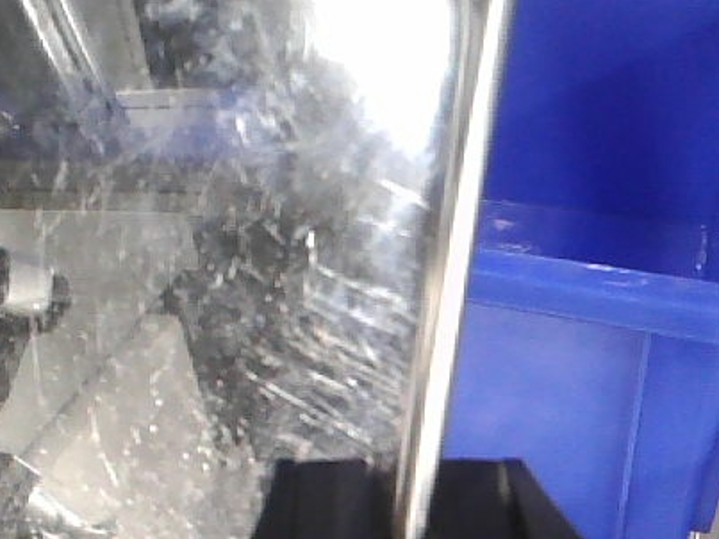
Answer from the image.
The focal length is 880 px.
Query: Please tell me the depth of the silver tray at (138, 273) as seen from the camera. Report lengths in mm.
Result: About 172 mm
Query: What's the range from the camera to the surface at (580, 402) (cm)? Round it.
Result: About 36 cm
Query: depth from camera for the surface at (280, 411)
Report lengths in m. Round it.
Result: About 0.15 m
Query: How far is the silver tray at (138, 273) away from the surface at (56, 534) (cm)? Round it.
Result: About 6 cm
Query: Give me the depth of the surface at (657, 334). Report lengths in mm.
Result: About 321 mm
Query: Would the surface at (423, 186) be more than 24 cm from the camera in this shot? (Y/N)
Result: N
